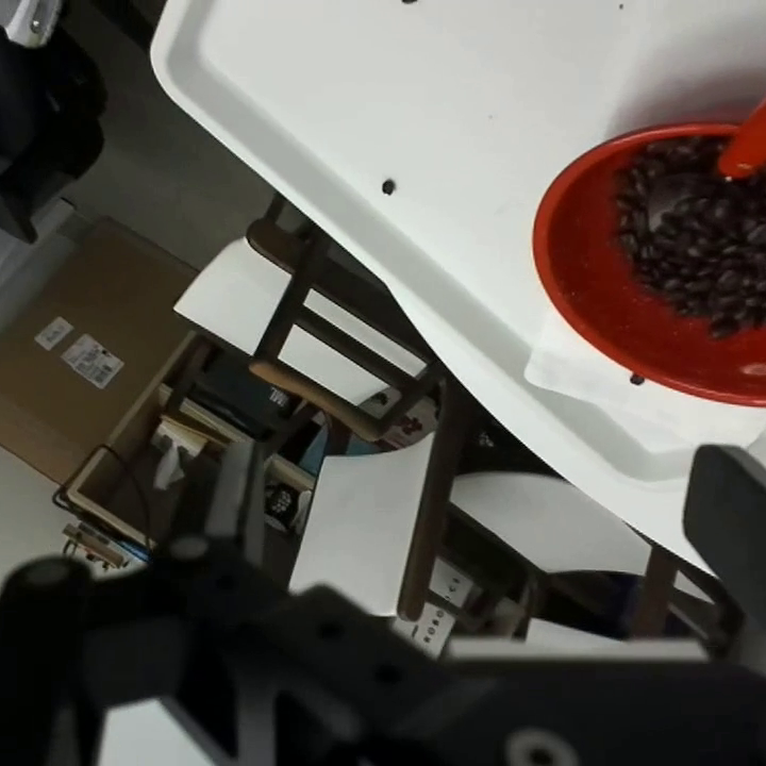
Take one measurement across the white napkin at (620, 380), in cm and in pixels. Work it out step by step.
Actual size: about 13.5 cm
Edge pixels: (537, 344), (754, 439)
Size in the image = sqrt((754 - 537)^2 + (439 - 344)^2) = 237 px
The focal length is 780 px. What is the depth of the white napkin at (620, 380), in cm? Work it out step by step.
Distance = focal length * actual size / size in the image = 780 * 13.5 / 237 = 44.4 cm
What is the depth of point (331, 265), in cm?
118.8
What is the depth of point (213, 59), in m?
0.47
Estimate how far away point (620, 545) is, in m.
1.31
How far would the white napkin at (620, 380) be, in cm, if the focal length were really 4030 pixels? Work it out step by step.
Distance = focal length * actual size / size in the image = 4030 * 13.5 / 237 = 229.6 cm
